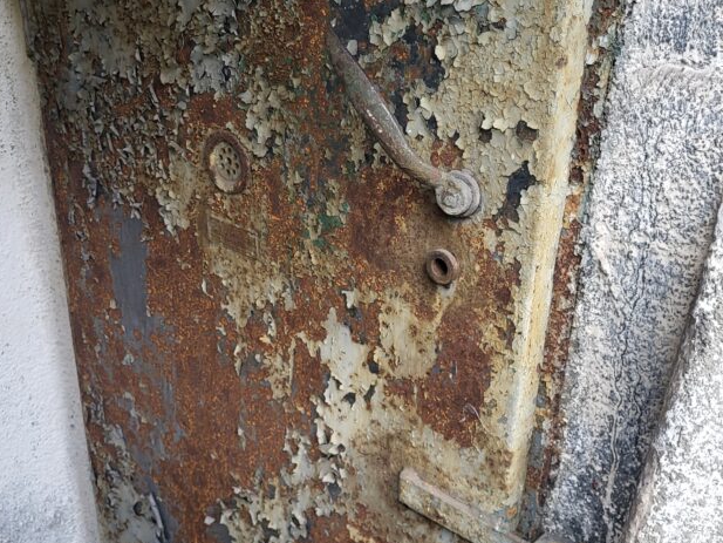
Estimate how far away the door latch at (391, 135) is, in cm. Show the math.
Opposite edges: (328, 51), (479, 208)
Physical size ≈ 20.3 cm
Size in the image = √((479 - 328)² + (208 - 51)²) = 218 px
Focal length ≈ 900 px
Depth = focal length × physical size / size in the image = 900 × 20.3 / 218 = 83.8 cm
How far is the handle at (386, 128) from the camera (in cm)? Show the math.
Opposite edges: (328, 50), (479, 207)
Physical size ≈ 20.3 cm
Size in the image = √((479 - 328)² + (207 - 50)²) = 218 px
Depth = focal length × physical size / size in the image = 900 × 20.3 / 218 = 83.8 cm
